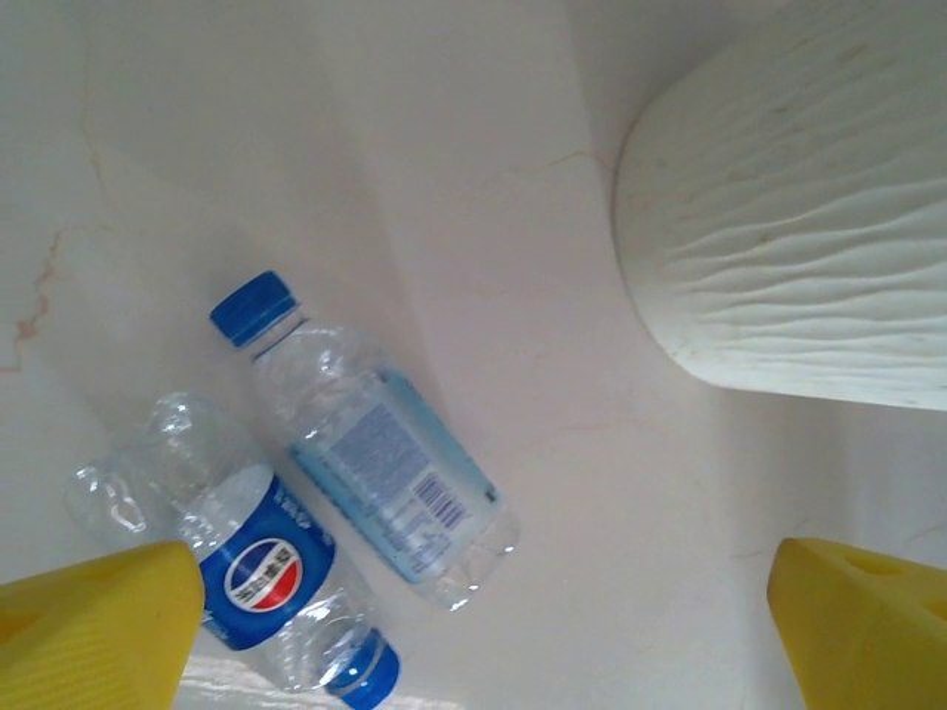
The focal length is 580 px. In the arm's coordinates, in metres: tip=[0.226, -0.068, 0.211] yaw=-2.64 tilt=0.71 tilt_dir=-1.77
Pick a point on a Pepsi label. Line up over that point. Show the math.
Pepsi label: pixel (252, 570)
Going straight down, the gripper lands at: (291, 467)
Error right in the image ≈ -0.017 m
Error up in the image ≈ -0.034 m
Image right, in the arm's axes = (cos(yaw), sin(yaw)) = (cos(-2.64), sin(-2.64)) = (-0.877, -0.481)
Image up, in the arm's axes = (-sin(yaw), cos(yaw)) = (0.481, -0.877)
Move = error right * image right + error up * image up = -0.017 * (-0.877, -0.481) + (-0.034) * (0.481, -0.877) = (-0.001, 0.038) m
Target = tip + move = (0.226, -0.068) + (-0.001, 0.038) = (0.225, -0.030) m
Length of the move = sqrt((-0.001)^2 + 0.038^2) = 0.038 m
Lined up to begin with (within 0.02 m)? 0.038 >= 0.02, so no
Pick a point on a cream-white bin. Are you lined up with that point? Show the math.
Cream-white bin: pixel (799, 222)
Going straight down, the gripper lands at: (291, 467)
Error right in the image ≈ 0.193 m
Error up in the image ≈ 0.101 m
Image right, in the arm's axes = (cos(yaw), sin(yaw)) = (cos(-2.64), sin(-2.64)) = (-0.877, -0.481)
Image up, in the arm's axes = (-sin(yaw), cos(yaw)) = (0.481, -0.877)
Move = error right * image right + error up * image up = 0.193 * (-0.877, -0.481) + 0.101 * (0.481, -0.877) = (-0.121, -0.181) m
Target = tip + move = (0.226, -0.068) + (-0.121, -0.181) = (0.105, -0.249) m
Length of the move = sqrt((-0.121)^2 + (-0.181)^2) = 0.218 m
Lined up (within 0.02 m)? 0.218 >= 0.02, so no
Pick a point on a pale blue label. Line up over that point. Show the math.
Pale blue label: pixel (370, 460)
Going straight down, the gripper lands at: (291, 467)
Error right in the image ≈ 0.027 m
Error up in the image ≈ 0.003 m
Image right, in the arm's axes = (cos(yaw), sin(yaw)) = (cos(-2.64), sin(-2.64)) = (-0.877, -0.481)
Image up, in the arm's axes = (-sin(yaw), cos(yaw)) = (0.481, -0.877)
Move = error right * image right + error up * image up = 0.027 * (-0.877, -0.481) + 0.003 * (0.481, -0.877) = (-0.022, -0.016) m
Target = tip + move = (0.226, -0.068) + (-0.022, -0.016) = (0.204, -0.084) m
Length of the move = sqrt((-0.022)^2 + (-0.016)^2) = 0.027 m
Lined up to begin with (within 0.02 m)? 0.027 >= 0.02, so no
